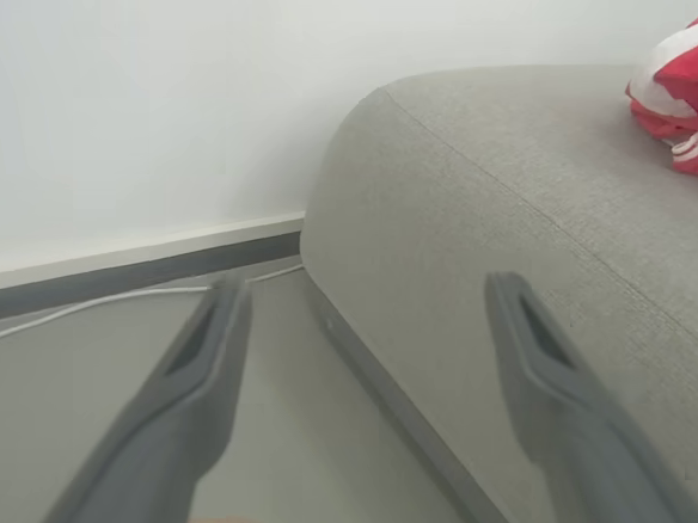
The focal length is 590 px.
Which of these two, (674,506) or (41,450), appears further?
(41,450)

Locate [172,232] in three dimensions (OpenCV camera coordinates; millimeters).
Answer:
(-220, -37, 748)

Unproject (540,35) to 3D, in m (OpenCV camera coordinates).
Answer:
(0.292, -0.344, 0.860)

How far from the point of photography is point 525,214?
1.429 ft

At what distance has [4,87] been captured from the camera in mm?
529

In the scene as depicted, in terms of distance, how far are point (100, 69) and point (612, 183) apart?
474 mm

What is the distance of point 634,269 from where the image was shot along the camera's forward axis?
1.265 feet

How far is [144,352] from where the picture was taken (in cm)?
67.3

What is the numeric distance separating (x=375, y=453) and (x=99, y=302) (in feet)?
1.220

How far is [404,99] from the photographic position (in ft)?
1.818

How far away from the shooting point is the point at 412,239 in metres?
0.507

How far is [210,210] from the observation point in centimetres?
76.2

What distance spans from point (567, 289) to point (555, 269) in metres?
0.018

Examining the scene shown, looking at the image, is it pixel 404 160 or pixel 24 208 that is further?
pixel 24 208

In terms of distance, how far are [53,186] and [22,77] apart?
0.127 metres

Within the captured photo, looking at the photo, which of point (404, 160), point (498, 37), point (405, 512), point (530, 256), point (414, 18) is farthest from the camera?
point (498, 37)

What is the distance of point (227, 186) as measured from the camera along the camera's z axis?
747 millimetres

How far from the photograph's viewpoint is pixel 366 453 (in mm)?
636

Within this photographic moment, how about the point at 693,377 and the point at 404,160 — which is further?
the point at 404,160

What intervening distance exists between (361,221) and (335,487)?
271 mm

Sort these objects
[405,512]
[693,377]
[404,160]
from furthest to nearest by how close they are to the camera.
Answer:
[405,512] > [404,160] > [693,377]

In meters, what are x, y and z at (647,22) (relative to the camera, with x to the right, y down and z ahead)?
(0.525, -0.422, 0.981)

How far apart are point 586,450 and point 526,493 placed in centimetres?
40.9
